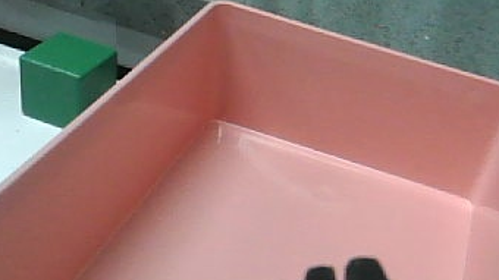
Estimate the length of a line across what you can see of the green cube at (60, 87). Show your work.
Actual span ~ 6.4 cm
Endpoints: (49, 122), (77, 38)
Span in the image = sqrt((77 - 49)**2 + (122 - 38)**2) = 89 px
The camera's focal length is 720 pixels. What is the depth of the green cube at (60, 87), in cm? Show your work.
Distance from the camera = focal length * actual span / span in the image = 720 * 6.4 / 89 = 51.8 cm
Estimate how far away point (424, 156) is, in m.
0.541
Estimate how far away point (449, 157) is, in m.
0.536
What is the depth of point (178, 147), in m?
0.510
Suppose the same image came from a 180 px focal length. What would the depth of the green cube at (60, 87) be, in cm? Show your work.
Distance from the camera = focal length * actual span / span in the image = 180 * 6.4 / 89 = 12.9 cm
